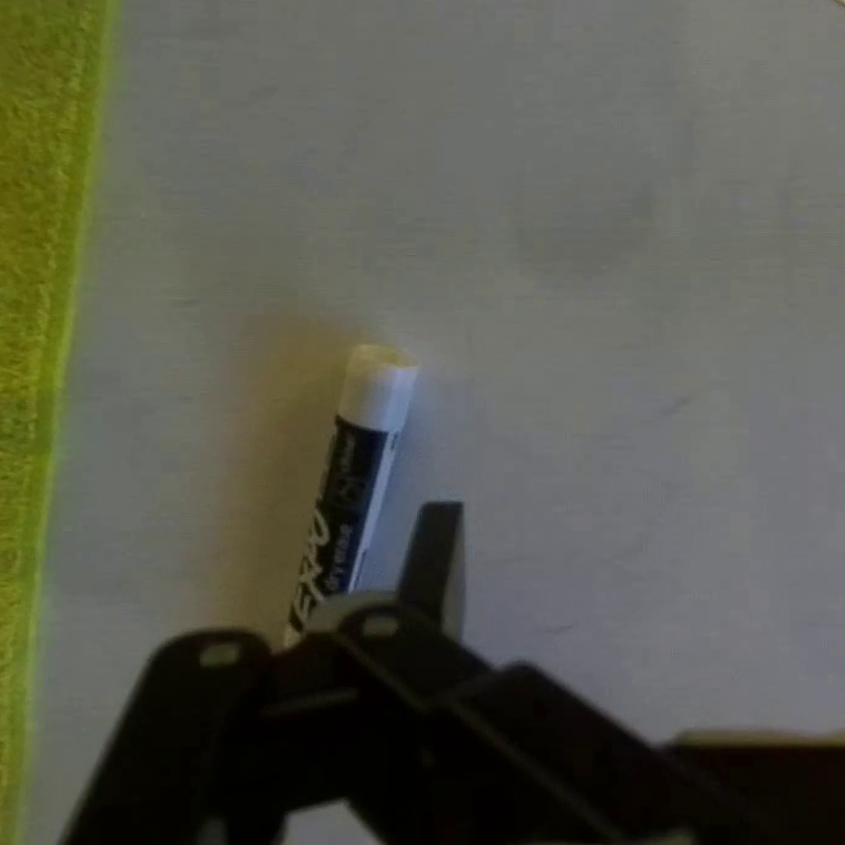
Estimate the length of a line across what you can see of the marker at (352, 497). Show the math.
True size ≈ 1.7 cm
Edges: (319, 489), (381, 504)
Size in the image = sqrt((381 - 319)^2 + (504 - 489)^2) = 64 px
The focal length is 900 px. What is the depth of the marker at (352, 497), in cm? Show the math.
Depth = focal length * true size / size in the image = 900 * 1.7 / 64 = 23.9 cm
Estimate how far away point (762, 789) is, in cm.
8.8
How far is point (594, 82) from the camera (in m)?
0.225
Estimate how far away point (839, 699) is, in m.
0.271
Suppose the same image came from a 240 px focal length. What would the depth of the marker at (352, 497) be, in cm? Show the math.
Depth = focal length * true size / size in the image = 240 * 1.7 / 64 = 6.4 cm
